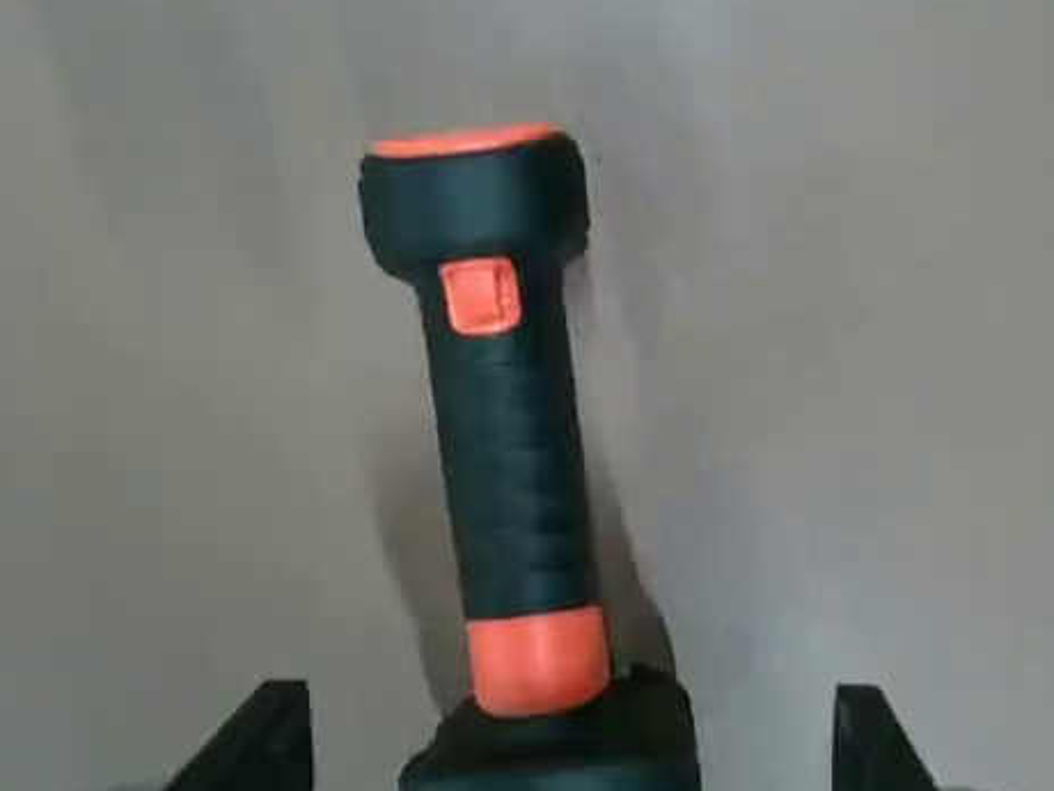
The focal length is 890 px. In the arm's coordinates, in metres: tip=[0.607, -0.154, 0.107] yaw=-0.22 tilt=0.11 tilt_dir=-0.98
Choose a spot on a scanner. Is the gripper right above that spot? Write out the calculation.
Scanner: at (518, 533)
Going straight down, the gripper lands at: (576, 600)
Offset right in the image ≈ -0.012 m
Offset up in the image ≈ 0.016 m
Image right, in the arm's axes = (cos(yaw), sin(yaw)) = (cos(-0.22), sin(-0.22)) = (0.976, -0.218)
Image up, in the arm's axes = (-sin(yaw), cos(yaw)) = (0.218, 0.976)
Move = offset right × image right + offset up × image up = -0.012 × (0.976, -0.218) + 0.016 × (0.218, 0.976) = (-0.008, 0.018) m
Goal = tip + move = (0.607, -0.154) + (-0.008, 0.018) = (0.599, -0.136) m
Distance to move = √((-0.008)² + 0.018²) = 0.01970 m
Lined up (within 0.02 m)? 0.01970 < 0.02, so yes
